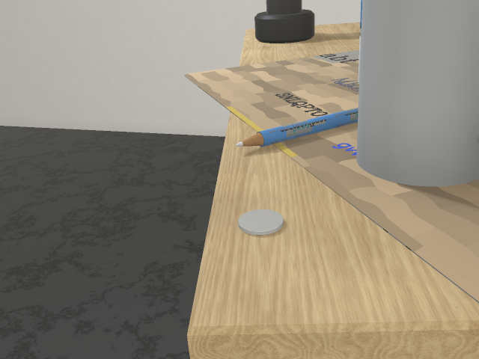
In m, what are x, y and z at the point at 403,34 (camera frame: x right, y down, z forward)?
(0.072, -0.064, 0.218)

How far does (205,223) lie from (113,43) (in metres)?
1.58

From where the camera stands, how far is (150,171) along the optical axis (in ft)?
8.84

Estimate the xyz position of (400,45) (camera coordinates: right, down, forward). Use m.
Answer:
(0.072, -0.060, 0.220)

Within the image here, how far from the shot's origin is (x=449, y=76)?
0.22 m

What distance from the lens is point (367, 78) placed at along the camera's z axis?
0.24m

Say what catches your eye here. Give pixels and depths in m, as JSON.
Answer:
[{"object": "pen", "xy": [301, 129], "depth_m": 0.310}]

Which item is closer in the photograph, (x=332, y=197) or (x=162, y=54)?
(x=332, y=197)

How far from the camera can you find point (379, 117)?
24.1 centimetres

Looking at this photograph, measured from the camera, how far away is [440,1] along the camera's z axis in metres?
0.20

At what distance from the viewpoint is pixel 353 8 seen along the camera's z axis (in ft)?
8.51

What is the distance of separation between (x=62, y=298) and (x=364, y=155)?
165.8 cm

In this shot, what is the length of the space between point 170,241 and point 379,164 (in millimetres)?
1811

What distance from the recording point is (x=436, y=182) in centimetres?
23.8

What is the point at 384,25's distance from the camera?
22.3 cm

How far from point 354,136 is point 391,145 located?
0.07 m

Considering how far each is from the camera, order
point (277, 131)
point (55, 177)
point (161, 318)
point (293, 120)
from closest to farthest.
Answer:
1. point (277, 131)
2. point (293, 120)
3. point (161, 318)
4. point (55, 177)
